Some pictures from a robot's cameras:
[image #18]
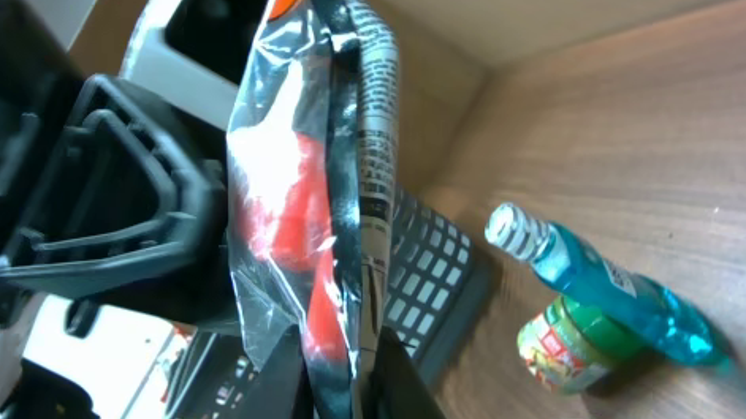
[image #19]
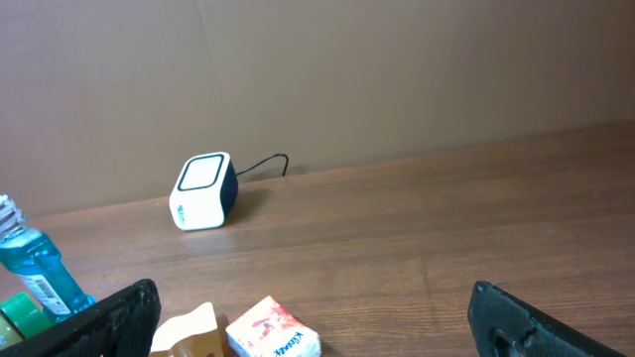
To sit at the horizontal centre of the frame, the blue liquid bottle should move right.
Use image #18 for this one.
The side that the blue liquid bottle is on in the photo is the right.
